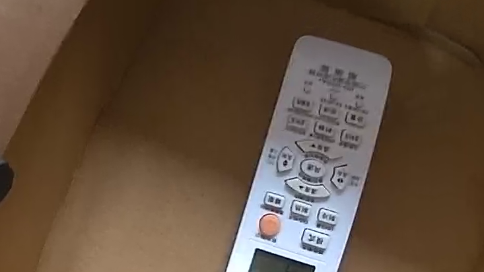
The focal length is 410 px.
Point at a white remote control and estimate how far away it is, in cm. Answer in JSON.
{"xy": [309, 179], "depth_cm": 17.2}
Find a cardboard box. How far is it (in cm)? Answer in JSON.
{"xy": [133, 37], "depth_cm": 20.3}
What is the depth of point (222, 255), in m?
0.194
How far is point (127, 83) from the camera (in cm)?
21.3
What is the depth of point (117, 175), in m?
0.208
